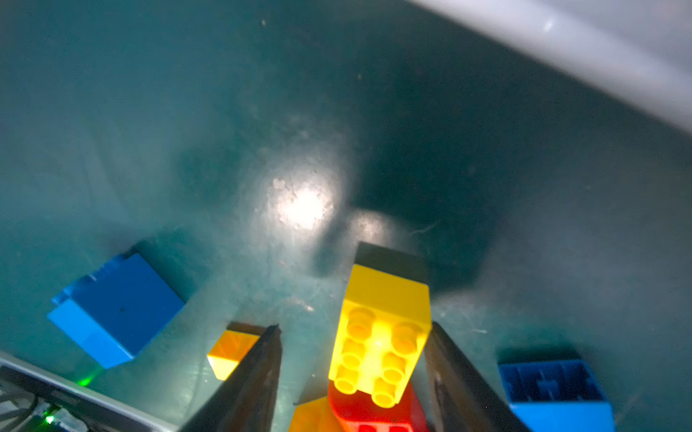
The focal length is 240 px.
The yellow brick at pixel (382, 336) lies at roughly 8.7 cm from the camera.
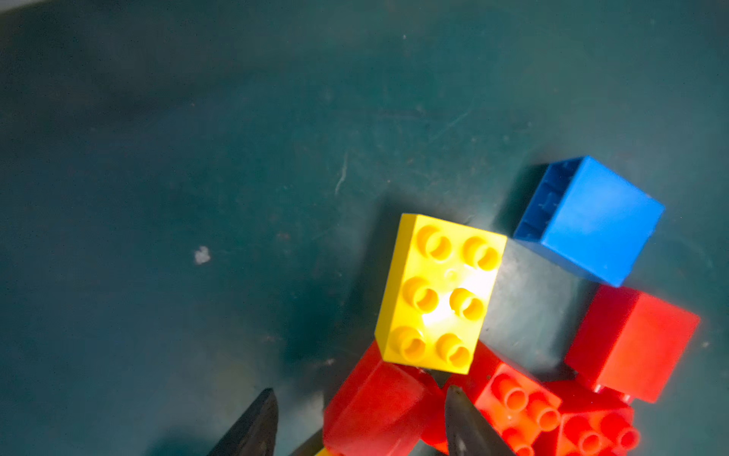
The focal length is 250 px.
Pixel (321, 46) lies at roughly 8.8 cm from the camera.
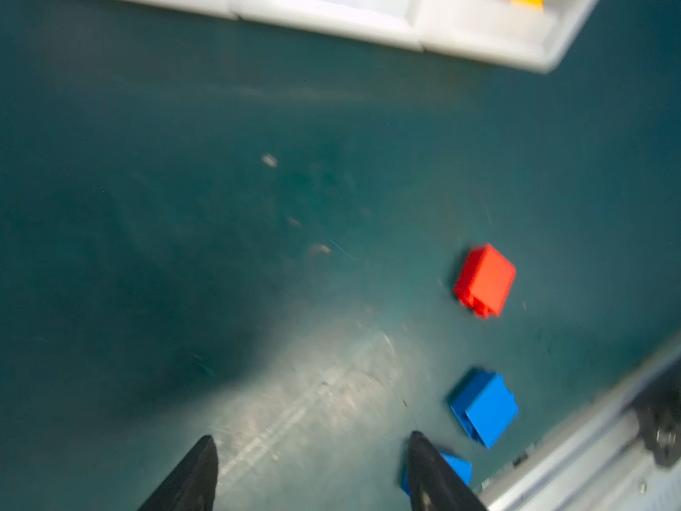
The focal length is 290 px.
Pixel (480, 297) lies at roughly 21.5 cm from the camera.
